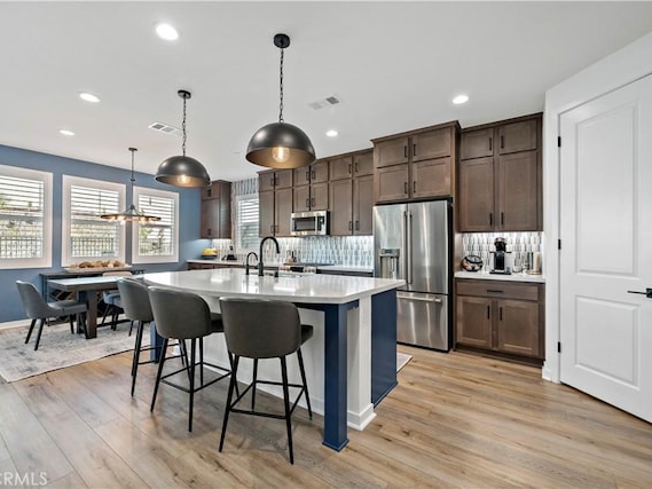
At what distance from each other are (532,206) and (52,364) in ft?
17.5

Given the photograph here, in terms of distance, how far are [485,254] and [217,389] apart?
3.50 m

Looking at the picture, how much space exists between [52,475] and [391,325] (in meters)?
2.35

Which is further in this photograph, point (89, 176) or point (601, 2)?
point (89, 176)

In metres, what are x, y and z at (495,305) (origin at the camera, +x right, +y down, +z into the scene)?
(1.84, 0.66, 3.59)

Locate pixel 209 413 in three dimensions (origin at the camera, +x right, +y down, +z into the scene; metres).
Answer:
(-0.86, 1.24, 2.31)

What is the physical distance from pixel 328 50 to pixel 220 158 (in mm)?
3403

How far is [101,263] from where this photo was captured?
5.35 metres

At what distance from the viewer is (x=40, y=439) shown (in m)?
1.95

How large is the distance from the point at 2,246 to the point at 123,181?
6.70 feet

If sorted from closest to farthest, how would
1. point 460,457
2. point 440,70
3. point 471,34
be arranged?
1. point 460,457
2. point 471,34
3. point 440,70

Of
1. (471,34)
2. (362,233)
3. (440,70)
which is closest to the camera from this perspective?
(471,34)

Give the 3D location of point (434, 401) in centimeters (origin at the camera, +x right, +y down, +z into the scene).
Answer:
(86, 125, 261)

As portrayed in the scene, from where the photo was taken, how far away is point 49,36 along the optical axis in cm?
219

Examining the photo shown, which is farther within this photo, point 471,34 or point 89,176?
point 89,176

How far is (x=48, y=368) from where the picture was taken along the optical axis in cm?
306

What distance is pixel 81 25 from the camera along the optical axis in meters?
2.10

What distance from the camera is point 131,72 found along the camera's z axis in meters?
2.66

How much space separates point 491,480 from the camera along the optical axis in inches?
68.4

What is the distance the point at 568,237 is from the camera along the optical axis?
9.61 ft

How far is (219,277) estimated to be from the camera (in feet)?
9.64

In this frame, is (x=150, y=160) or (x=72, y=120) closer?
(x=72, y=120)

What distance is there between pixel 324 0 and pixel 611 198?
102 inches
